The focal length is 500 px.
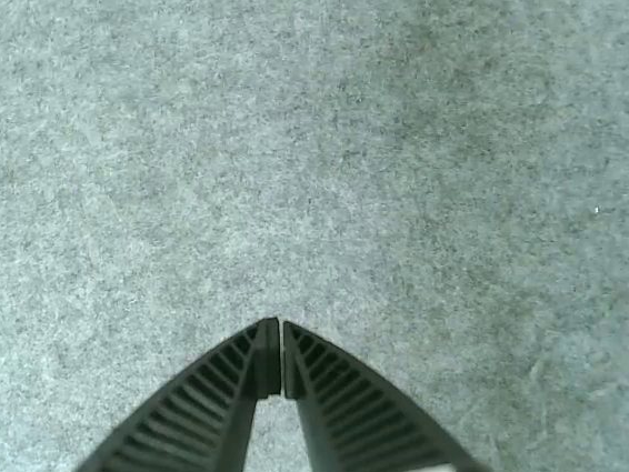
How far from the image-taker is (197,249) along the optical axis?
258 mm

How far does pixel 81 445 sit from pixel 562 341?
0.26 meters

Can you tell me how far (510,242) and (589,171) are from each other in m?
0.05

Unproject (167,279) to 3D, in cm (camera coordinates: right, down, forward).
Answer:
(-7.6, 2.3, 25.9)

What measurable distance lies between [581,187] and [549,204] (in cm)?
1.7

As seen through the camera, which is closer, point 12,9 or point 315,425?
point 315,425

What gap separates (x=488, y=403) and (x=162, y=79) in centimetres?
23.2

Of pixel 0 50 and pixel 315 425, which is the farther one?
pixel 0 50

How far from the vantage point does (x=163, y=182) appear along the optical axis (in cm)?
25.7

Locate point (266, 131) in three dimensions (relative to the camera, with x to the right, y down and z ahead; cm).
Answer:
(-2.4, -5.3, 25.4)

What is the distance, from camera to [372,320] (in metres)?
0.25

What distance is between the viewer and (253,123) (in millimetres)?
254

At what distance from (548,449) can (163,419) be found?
22.7cm

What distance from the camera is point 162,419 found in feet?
0.31

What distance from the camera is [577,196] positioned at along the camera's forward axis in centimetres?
24.6

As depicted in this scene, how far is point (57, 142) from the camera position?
0.852 ft

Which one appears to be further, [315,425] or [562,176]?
[562,176]

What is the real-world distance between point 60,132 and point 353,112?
5.94 inches

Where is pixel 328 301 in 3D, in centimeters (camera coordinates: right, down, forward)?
(0.7, 3.3, 25.5)

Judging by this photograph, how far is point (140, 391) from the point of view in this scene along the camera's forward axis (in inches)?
10.33

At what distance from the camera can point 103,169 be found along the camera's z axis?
258mm
